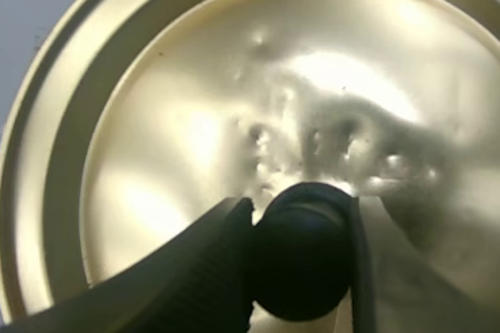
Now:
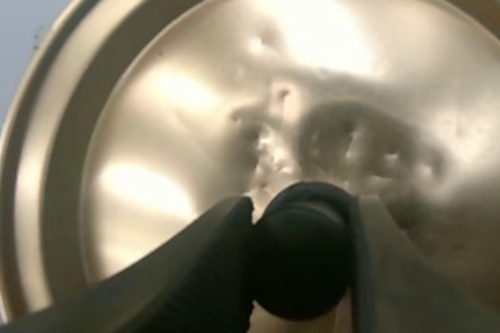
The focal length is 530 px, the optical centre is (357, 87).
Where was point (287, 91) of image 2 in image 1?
moved
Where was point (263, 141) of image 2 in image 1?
moved
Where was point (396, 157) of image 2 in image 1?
moved
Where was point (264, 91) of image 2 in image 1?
moved
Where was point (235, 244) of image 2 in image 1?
on the gripper
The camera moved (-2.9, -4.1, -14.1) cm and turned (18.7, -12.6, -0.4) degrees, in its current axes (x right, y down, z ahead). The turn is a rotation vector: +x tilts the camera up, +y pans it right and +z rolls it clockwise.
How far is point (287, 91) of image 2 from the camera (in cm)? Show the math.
Match in image 1: it moved, so can't triangulate
Estimated depth ≈ 14.5 cm
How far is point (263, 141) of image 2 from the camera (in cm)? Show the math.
Match in image 1: it moved, so can't triangulate
Estimated depth ≈ 14.5 cm
